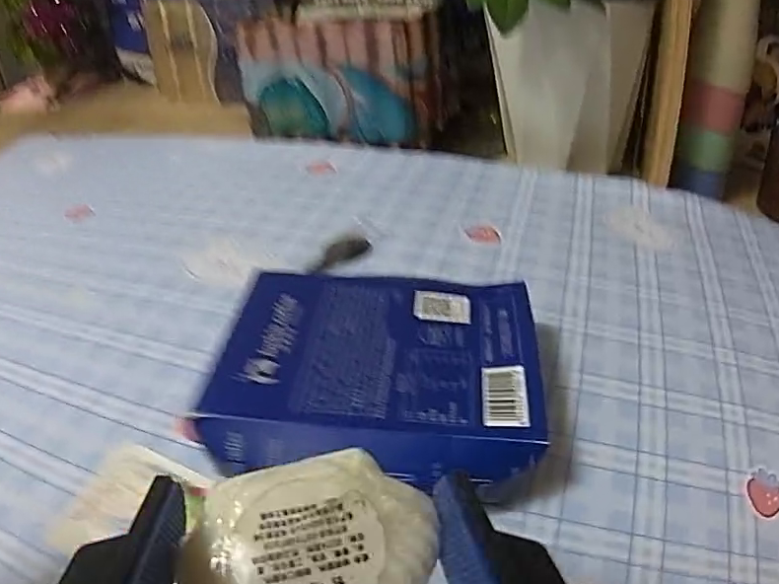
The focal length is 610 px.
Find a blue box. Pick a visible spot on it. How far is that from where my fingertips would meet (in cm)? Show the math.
Where the fingertips would meet: at (316, 507), depth: about 12.9 cm
Blue box: at (417, 372), depth: about 27.3 cm
Forward = object depth - fingertip depth = 27.3 - 12.9 = 14.4 cm
Right of the fingertips: about 4.7 cm
Down from the fingertips: about -2.2 cm
Total distance = sqrt(forward^2 + right^2 + down^2) = sqrt(14.4^2 + 4.7^2 + (-2.2)^2) = 15.3 cm
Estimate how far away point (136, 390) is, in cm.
33.7
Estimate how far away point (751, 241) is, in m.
0.408
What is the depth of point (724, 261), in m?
0.388
